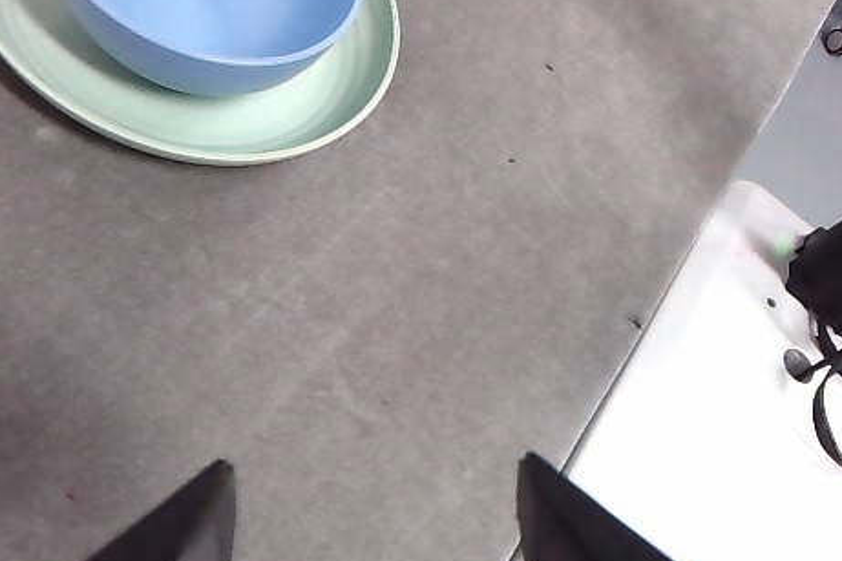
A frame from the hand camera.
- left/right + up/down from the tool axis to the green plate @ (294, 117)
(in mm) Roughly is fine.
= 41 left and 7 up
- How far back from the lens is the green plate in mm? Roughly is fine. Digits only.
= 393
